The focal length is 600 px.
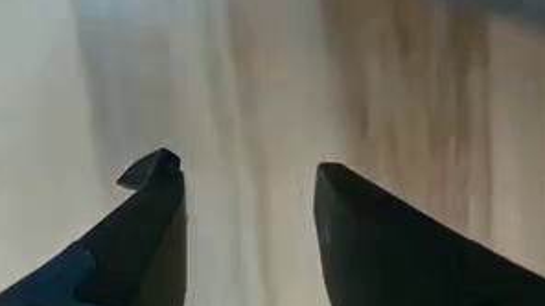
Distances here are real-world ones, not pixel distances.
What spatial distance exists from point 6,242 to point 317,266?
7.6cm

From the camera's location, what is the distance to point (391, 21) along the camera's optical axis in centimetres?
12.8

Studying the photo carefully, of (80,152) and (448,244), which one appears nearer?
(448,244)

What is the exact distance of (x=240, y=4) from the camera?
5.00 inches

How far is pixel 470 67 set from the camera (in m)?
0.131

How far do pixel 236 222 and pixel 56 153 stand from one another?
0.046 metres

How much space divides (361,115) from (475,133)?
0.025 meters

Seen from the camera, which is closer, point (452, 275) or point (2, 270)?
point (452, 275)

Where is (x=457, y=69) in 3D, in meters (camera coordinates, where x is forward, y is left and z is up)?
(0.131, -0.039, 0.018)

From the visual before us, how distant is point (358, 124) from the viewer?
13.5cm

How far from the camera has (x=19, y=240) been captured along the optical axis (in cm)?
14.4

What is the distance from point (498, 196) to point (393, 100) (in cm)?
3.2

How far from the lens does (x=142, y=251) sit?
72 millimetres

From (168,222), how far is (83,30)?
67 mm

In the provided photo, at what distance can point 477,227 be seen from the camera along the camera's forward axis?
141 mm

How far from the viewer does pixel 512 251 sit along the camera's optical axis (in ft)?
0.468

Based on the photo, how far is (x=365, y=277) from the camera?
86 mm

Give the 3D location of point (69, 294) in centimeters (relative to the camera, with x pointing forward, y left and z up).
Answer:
(6.1, 2.1, -1.5)

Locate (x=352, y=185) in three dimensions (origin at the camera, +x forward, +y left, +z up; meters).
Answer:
(0.098, -0.012, -0.005)

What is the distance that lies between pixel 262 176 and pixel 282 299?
0.102ft

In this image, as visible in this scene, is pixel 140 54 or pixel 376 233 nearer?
pixel 376 233
